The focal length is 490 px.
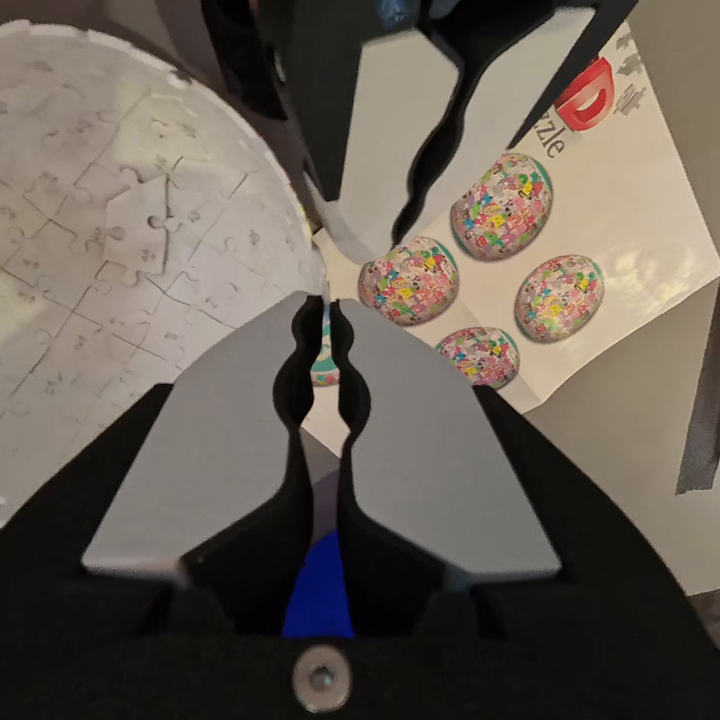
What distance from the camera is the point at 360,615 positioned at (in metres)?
0.24

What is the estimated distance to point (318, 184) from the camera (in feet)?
0.38

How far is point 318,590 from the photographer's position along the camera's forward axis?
0.28 metres

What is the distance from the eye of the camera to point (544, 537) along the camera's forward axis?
0.231ft

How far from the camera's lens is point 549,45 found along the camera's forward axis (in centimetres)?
11.1

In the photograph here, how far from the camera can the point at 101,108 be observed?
13.3cm

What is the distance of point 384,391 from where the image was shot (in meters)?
0.09

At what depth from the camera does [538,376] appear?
26.2 centimetres

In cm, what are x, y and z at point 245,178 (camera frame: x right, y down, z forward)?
(-3.6, -5.7, 14.6)

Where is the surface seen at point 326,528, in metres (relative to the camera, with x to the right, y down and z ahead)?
(-0.022, 0.103, 0.305)

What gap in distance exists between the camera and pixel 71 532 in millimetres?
65

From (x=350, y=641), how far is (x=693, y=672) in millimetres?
38

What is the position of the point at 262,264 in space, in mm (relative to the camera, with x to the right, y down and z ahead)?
(-36, -35, 171)
